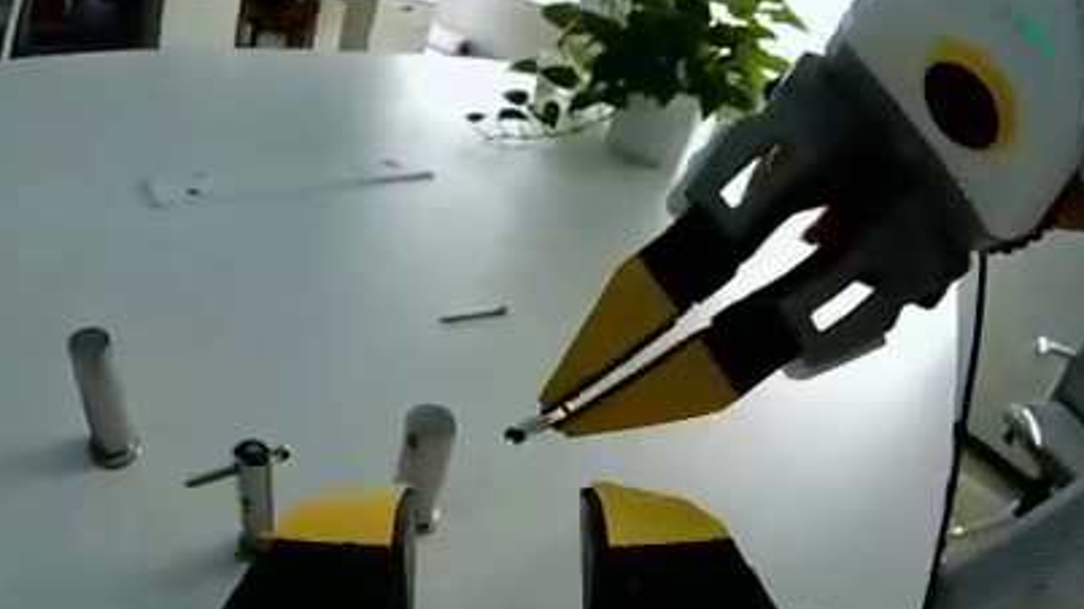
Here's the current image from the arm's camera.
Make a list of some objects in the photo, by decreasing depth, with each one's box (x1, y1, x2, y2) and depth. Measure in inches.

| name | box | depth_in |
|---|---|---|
| metal cylinder | [396, 404, 456, 534] | 7.9 |
| metal cylinder | [67, 326, 140, 469] | 7.9 |
| metal cylinder | [232, 439, 289, 555] | 6.6 |

